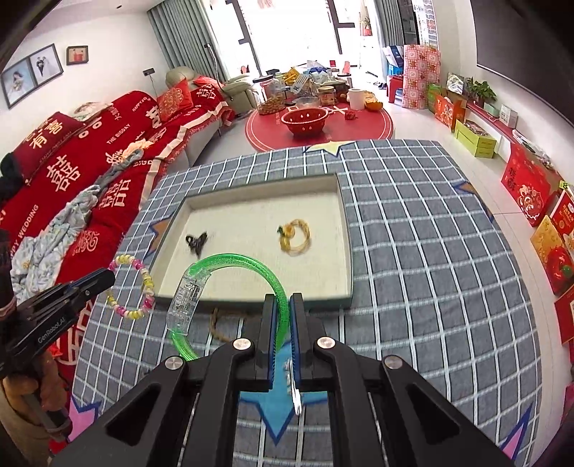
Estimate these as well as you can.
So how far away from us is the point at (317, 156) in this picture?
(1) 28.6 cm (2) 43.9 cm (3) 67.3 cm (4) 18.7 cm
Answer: (2) 43.9 cm
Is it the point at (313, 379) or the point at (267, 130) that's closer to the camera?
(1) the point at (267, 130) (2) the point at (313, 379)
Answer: (2) the point at (313, 379)
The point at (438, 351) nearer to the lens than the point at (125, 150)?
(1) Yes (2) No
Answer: (1) Yes
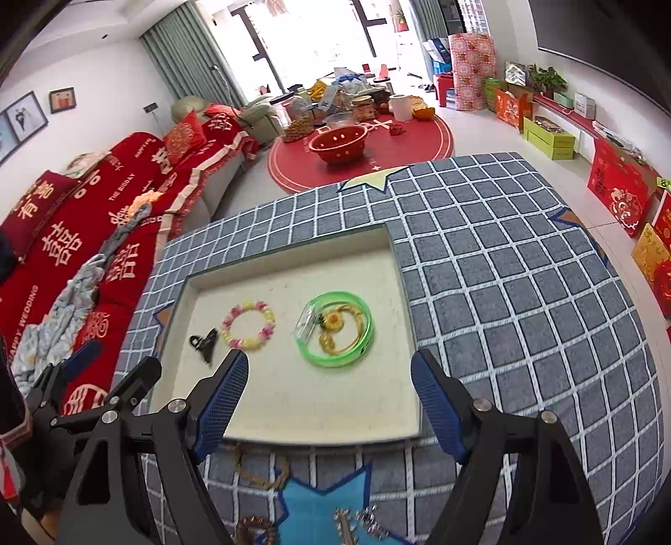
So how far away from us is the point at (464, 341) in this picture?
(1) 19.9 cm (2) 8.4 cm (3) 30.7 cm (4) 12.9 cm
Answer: (1) 19.9 cm
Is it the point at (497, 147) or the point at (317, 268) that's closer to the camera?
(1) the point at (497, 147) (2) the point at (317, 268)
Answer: (2) the point at (317, 268)
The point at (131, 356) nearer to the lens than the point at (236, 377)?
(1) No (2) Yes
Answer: (1) No
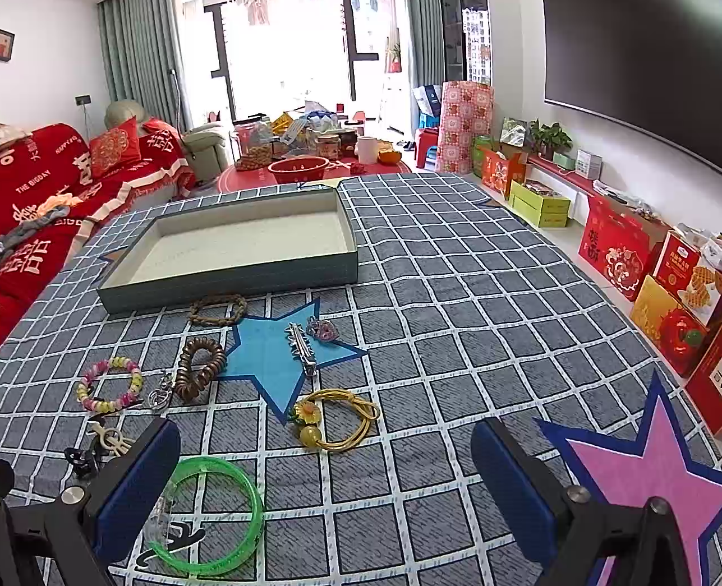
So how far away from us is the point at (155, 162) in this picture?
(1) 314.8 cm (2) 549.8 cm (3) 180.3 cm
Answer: (3) 180.3 cm
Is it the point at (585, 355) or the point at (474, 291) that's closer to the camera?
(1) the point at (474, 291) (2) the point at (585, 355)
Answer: (2) the point at (585, 355)
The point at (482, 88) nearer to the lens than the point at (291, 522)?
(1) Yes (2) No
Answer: (2) No
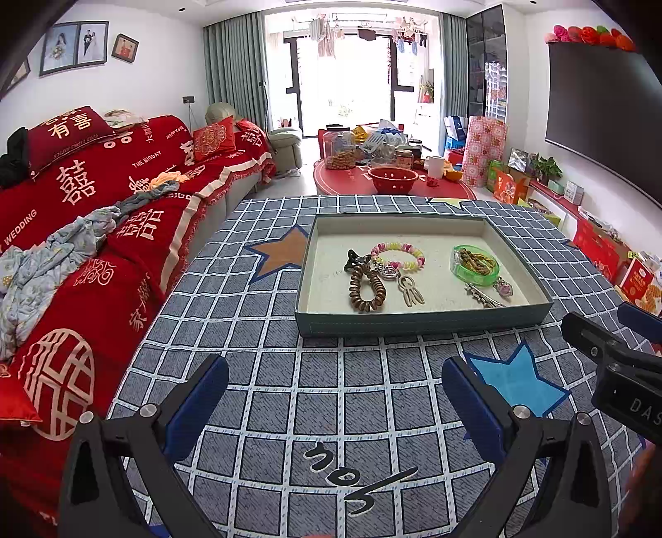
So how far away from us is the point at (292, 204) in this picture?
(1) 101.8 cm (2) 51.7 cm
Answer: (2) 51.7 cm
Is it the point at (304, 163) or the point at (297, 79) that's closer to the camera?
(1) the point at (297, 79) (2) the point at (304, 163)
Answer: (2) the point at (304, 163)
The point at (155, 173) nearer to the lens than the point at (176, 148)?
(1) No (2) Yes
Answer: (2) Yes
